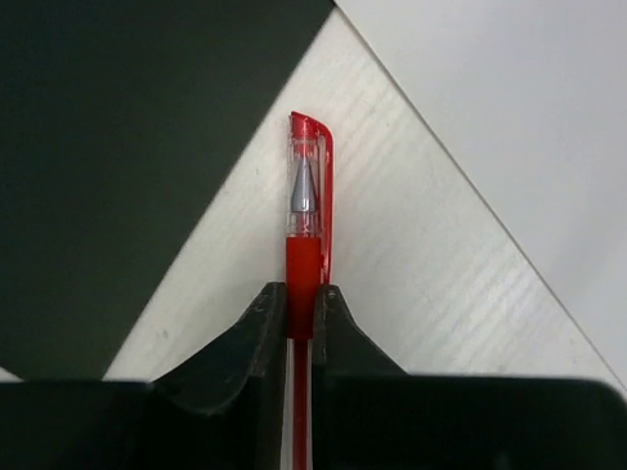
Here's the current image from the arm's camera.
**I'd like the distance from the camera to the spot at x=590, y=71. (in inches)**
6.0 inches.

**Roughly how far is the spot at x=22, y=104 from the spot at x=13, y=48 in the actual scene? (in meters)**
0.017 meters.

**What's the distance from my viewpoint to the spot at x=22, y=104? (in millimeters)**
148 millimeters.

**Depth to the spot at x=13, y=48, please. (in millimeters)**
148 millimeters.

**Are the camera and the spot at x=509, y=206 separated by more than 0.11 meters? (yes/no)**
Yes.

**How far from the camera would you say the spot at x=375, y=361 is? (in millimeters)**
88 millimeters.

